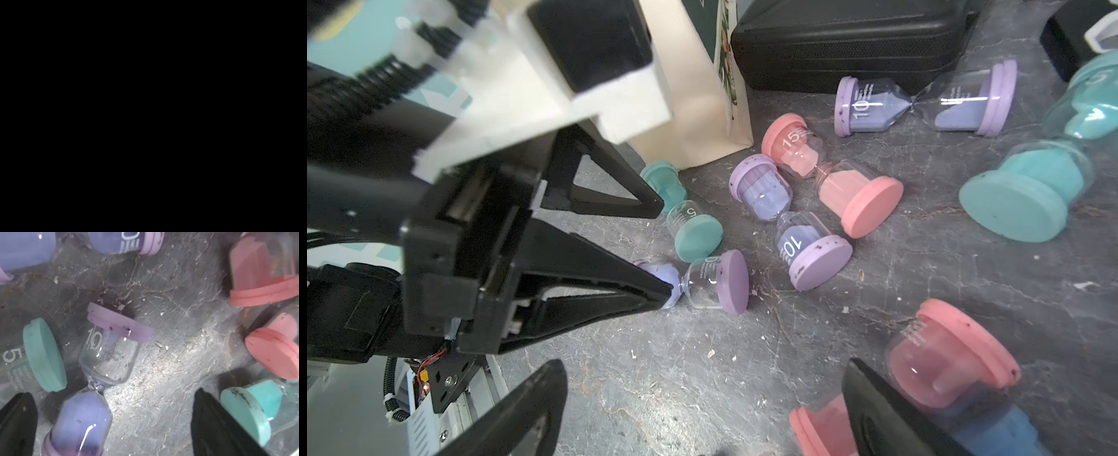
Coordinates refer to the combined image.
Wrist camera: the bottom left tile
From where the picture was taken, the purple hourglass located at <82, 425> is about 12.1 cm away.
Out of the spot at <106, 444> and the spot at <93, 421>, the one further from the camera is the spot at <106, 444>.
Judging by eye, the spot at <149, 269> is 15.9 cm from the camera.
